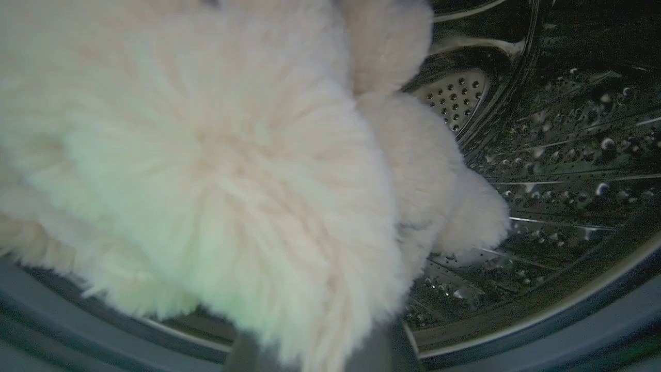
the point at (x=577, y=332) depth from viewpoint:
11.3 cm.
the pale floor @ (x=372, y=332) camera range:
No pale floor in this image.
the point at (x=573, y=303) z-depth:
11.8 cm.
lens-to-grey gasket @ (x=568, y=331) distance:
11.6 cm.
